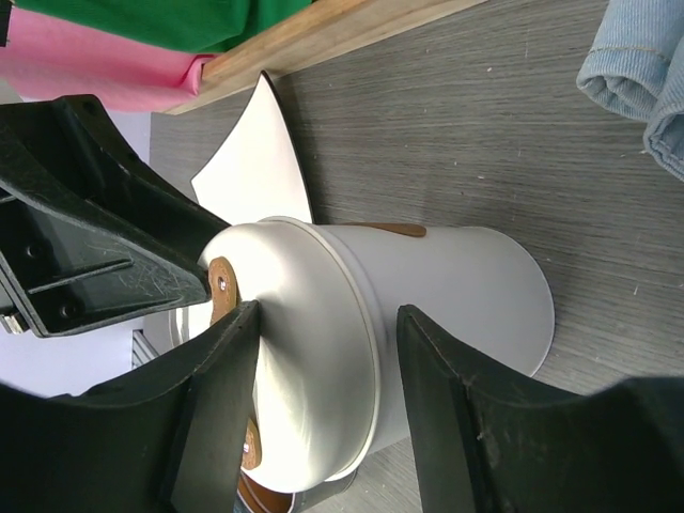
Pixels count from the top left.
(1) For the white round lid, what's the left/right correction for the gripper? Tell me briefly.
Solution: 0.4 cm to the left, more or less.
